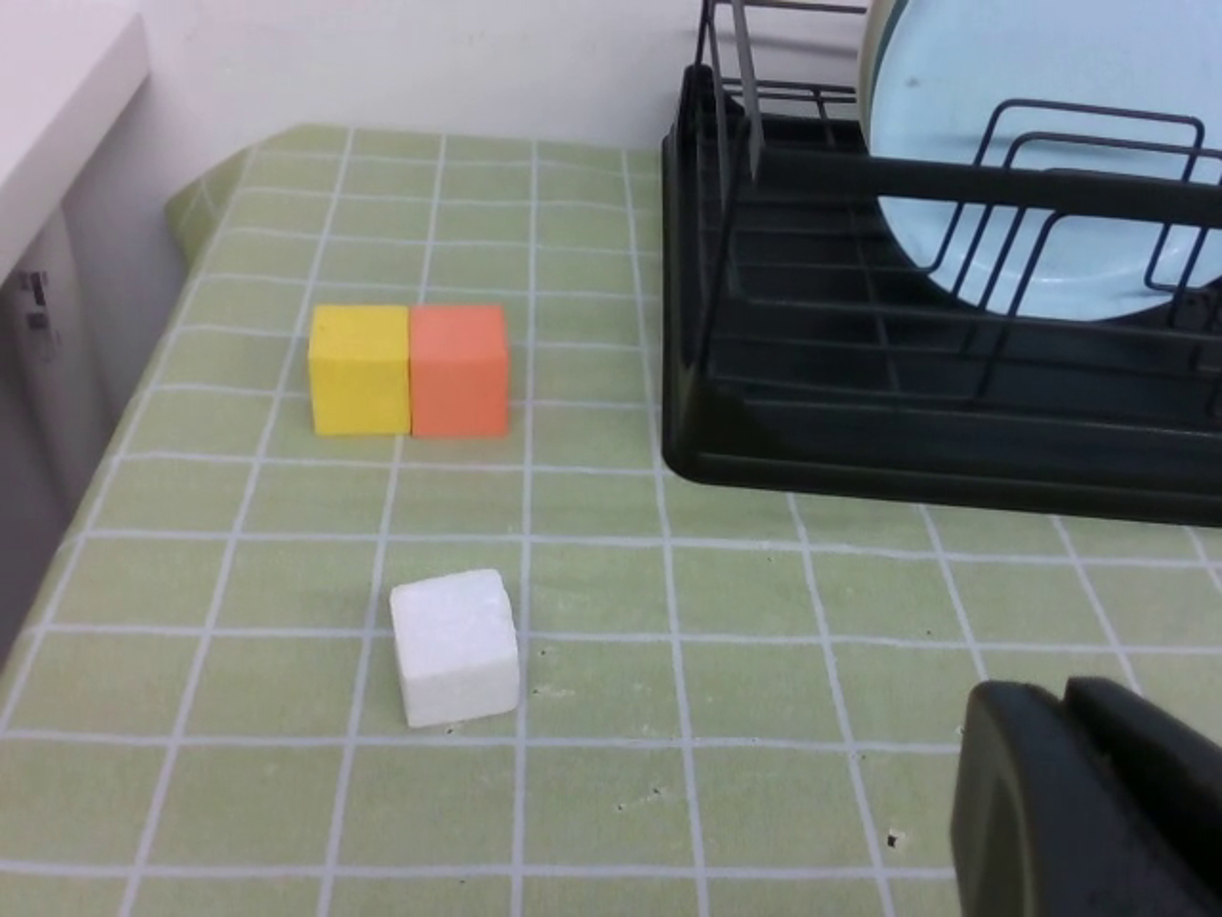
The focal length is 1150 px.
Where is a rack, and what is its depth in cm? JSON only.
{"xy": [829, 371], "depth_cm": 47.8}
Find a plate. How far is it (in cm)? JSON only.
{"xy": [957, 58], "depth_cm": 47.8}
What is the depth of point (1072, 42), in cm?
47.7
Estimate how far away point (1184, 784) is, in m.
0.09
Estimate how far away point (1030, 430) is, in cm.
44.0
